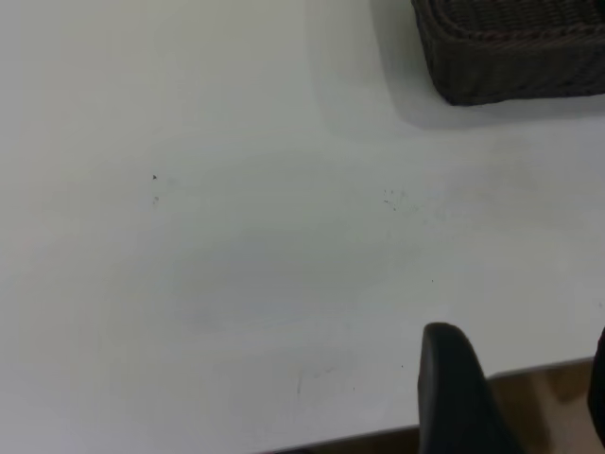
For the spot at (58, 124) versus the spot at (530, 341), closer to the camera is the spot at (530, 341).
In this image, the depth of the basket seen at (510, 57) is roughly 17.0 inches.
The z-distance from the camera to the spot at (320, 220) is 18.3 inches.
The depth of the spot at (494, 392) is 16.2 inches.
